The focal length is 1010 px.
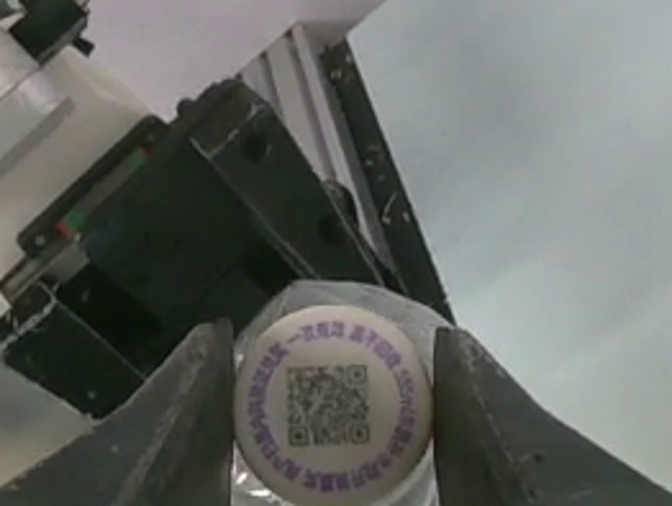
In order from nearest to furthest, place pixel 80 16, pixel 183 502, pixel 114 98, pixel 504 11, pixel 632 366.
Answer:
pixel 183 502
pixel 80 16
pixel 114 98
pixel 632 366
pixel 504 11

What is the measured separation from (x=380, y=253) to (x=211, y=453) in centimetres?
54.6

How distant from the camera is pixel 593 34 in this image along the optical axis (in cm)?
62.9

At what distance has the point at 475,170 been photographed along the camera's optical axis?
64.1 centimetres

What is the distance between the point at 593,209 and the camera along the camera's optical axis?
0.565 m

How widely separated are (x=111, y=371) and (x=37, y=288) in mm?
30

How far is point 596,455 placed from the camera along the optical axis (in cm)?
9.4

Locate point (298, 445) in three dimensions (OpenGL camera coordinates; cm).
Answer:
(-0.5, -2.8, -14.8)

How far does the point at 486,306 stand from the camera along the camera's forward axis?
0.585 m

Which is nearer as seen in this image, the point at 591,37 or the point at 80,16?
the point at 80,16

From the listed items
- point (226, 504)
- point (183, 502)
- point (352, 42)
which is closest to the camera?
point (183, 502)

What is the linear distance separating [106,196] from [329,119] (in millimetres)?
510

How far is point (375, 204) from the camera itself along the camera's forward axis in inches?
27.16

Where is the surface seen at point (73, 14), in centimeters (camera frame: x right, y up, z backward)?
(-5.9, 5.4, -22.4)

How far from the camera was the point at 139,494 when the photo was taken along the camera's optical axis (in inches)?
3.37

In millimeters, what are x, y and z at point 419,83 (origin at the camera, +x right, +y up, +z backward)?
(60, 122, -721)

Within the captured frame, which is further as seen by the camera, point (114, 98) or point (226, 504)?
point (114, 98)

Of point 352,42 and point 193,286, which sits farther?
point 352,42

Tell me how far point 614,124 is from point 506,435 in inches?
20.26

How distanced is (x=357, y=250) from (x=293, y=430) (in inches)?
5.49

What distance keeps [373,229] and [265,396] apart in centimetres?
53.2

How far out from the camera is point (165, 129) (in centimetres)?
26.9

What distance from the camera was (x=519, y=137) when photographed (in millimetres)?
628
